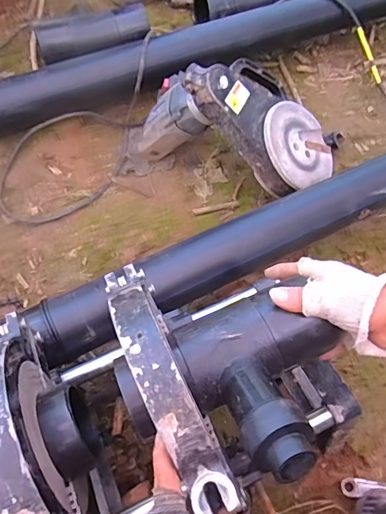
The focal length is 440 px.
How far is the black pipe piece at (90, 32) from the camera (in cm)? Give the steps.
Edges: (30, 48), (147, 15)
Actual size ≈ 24.5 cm
Size in pixels = sqrt((147 - 30)^2 + (48 - 15)^2) = 122 px
Distance from the camera = focal length * actual size / size in pixels = 440 * 24.5 / 122 = 88.4 cm
